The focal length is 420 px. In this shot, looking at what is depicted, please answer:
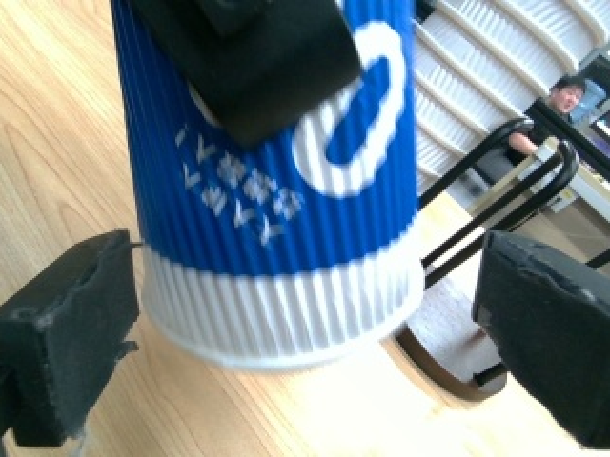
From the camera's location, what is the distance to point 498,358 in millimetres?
288

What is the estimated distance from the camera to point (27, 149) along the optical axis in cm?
17.6

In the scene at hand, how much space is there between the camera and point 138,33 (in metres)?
0.061

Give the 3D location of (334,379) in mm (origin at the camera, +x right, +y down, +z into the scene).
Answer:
(14, 72, 199)

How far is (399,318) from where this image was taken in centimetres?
8.7

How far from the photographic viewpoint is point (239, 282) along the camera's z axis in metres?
0.073

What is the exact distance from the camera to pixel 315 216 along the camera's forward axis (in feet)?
0.224

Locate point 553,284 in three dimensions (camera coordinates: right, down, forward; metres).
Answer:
(0.050, 0.011, 0.088)

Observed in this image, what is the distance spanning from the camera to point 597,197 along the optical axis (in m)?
1.380

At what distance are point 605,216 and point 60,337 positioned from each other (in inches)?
64.74

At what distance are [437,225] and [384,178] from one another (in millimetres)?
385

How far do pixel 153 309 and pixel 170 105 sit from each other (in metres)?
0.053

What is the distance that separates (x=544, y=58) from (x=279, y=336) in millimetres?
202

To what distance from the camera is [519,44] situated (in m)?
0.203

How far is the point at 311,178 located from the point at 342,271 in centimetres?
1.9

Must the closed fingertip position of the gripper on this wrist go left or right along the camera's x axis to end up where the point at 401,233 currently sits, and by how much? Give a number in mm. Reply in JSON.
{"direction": "right", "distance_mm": 19}

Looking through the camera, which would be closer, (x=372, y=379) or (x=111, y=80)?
(x=372, y=379)

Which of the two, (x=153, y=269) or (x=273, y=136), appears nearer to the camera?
(x=273, y=136)

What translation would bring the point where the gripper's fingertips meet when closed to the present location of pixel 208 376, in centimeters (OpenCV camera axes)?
(-3.7, 5.1, 4.5)

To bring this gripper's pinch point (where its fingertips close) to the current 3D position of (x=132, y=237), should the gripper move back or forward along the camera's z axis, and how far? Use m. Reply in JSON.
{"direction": "forward", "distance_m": 0.068}

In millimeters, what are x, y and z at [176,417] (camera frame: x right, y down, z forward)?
(-44, 66, 140)

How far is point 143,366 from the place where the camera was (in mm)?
144

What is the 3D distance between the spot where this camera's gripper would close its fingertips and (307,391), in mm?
98

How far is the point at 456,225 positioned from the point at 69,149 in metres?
0.401

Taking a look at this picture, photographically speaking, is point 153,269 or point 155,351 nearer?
point 153,269

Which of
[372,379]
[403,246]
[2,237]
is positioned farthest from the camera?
[372,379]

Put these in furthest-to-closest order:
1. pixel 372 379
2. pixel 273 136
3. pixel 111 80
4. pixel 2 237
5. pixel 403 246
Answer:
pixel 111 80, pixel 372 379, pixel 2 237, pixel 403 246, pixel 273 136
